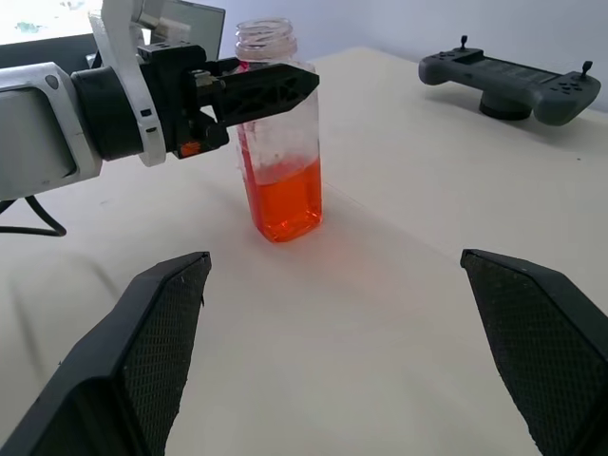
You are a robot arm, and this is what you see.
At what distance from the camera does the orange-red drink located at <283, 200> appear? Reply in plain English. The range from the camera to the orange-red drink located at <283, 200> is 295 millimeters.
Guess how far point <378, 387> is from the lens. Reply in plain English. Judging by eye, point <378, 387> is 207 millimeters from the camera.
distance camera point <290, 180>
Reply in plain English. The distance from the camera to point <290, 180> is 288 millimeters.
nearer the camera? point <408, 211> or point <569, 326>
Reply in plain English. Of point <408, 211> and point <569, 326>, the shallower in depth is point <569, 326>.
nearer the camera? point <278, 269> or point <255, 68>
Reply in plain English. Of point <278, 269> and point <255, 68>, the shallower in depth is point <255, 68>.
